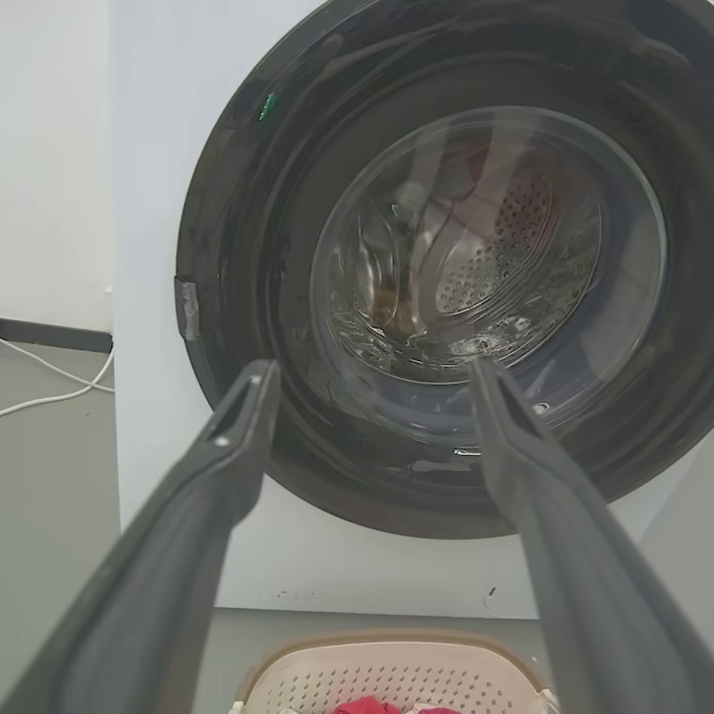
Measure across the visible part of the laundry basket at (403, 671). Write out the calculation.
True size ~ 27.3 cm
Edge pixels: (252, 671), (535, 671)
Apparent size = 535 - 252 = 283 px
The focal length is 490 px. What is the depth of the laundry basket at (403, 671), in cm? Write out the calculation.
Distance from the camera = focal length * true size / apparent size = 490 * 27.3 / 283 = 47.3 cm
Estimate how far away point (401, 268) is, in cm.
45.7
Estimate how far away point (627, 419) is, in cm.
46.7
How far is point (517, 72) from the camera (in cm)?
33.3
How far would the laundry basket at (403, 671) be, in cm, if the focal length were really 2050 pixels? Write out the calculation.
Distance from the camera = focal length * true size / apparent size = 2050 * 27.3 / 283 = 197.8 cm
